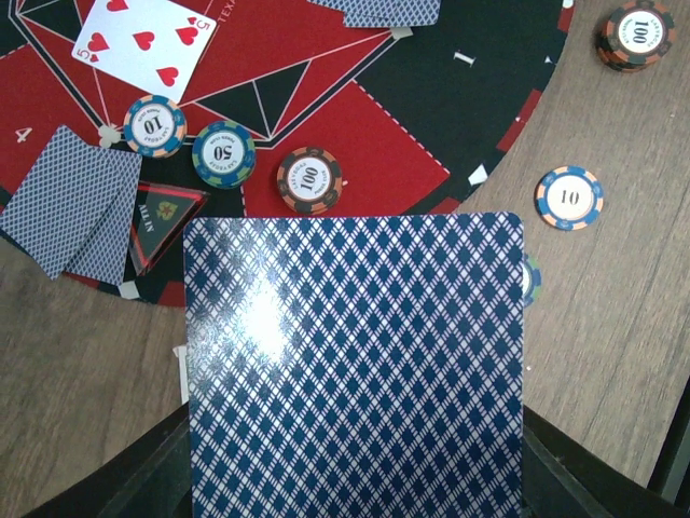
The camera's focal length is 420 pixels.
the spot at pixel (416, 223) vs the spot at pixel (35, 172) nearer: the spot at pixel (416, 223)
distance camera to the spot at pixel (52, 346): 28 centimeters
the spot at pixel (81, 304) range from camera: 28 centimeters
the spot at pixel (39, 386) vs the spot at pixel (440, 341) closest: the spot at pixel (440, 341)
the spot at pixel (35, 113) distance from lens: 29 centimeters
